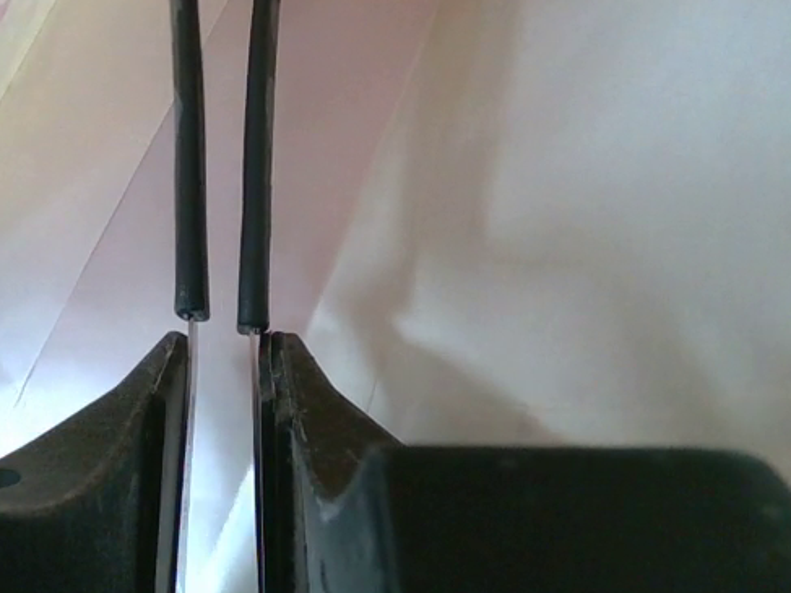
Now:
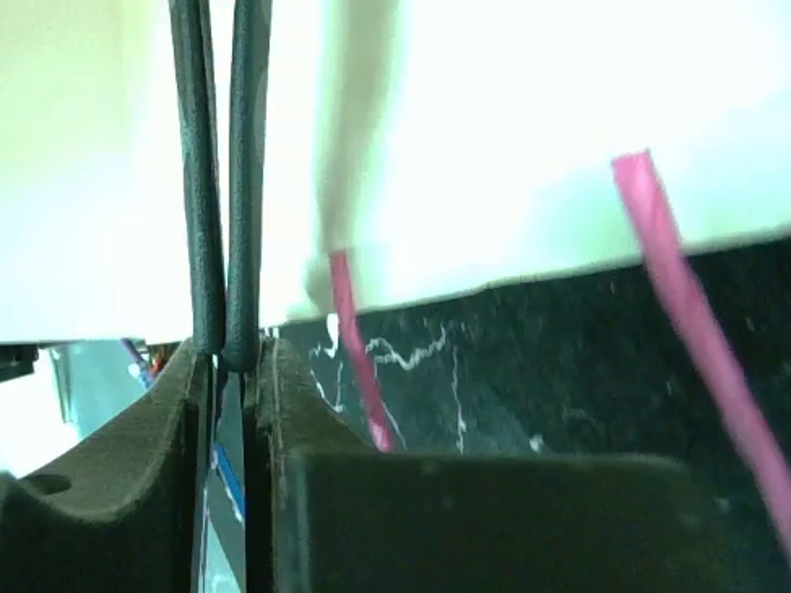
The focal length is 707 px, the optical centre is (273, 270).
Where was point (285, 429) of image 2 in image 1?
on the gripper
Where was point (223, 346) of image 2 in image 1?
moved
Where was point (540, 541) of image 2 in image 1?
on the gripper
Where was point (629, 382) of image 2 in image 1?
moved
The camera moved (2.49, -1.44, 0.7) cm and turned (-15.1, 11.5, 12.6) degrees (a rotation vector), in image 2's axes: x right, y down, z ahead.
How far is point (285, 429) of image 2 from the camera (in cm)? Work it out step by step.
Match in image 1: it moves with the camera, so can't triangulate
Estimated depth ~ 9.1 cm
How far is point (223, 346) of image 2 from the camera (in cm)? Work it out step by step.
Match in image 1: it moved, so can't triangulate
Estimated depth ~ 13.2 cm
